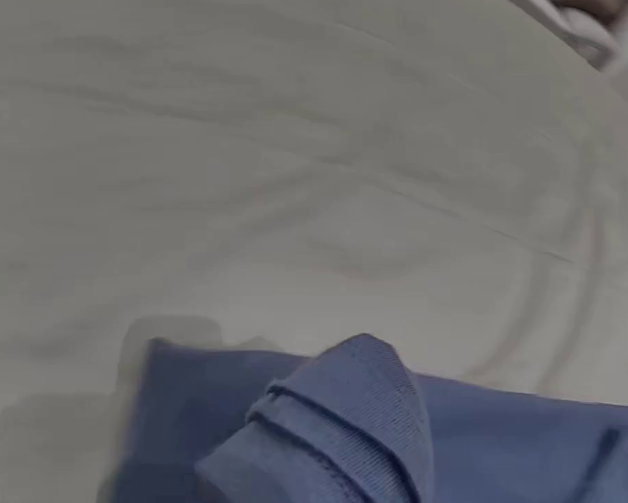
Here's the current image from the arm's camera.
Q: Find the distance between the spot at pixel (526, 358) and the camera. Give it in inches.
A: About 10.7 inches.
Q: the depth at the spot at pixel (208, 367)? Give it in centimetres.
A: About 19.1 centimetres.
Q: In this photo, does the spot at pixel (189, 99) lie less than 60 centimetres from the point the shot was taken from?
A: Yep.
